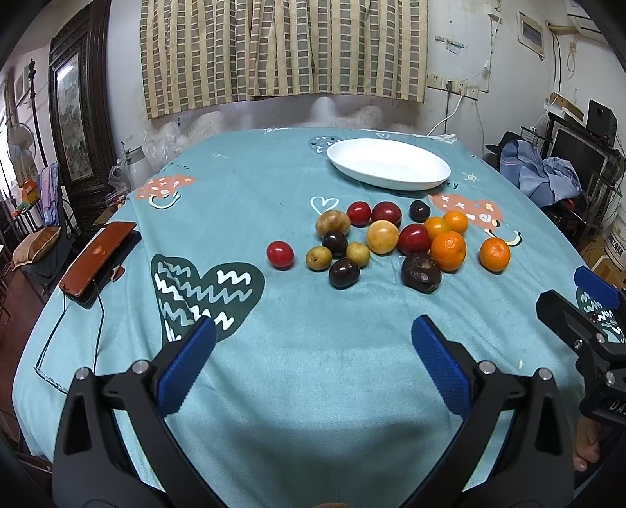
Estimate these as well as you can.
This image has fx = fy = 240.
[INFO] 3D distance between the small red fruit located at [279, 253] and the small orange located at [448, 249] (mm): 184
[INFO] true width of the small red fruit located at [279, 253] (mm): 29
